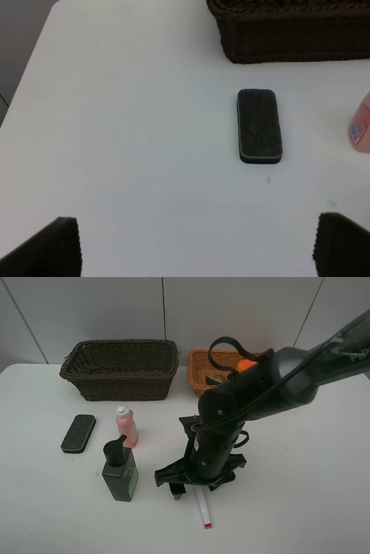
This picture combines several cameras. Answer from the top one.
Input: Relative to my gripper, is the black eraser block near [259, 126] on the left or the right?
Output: right
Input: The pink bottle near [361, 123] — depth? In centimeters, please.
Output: 40.8 centimetres
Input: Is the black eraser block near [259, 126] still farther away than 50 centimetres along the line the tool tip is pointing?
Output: no
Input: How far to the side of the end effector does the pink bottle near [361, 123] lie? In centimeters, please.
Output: right: 19.8 centimetres
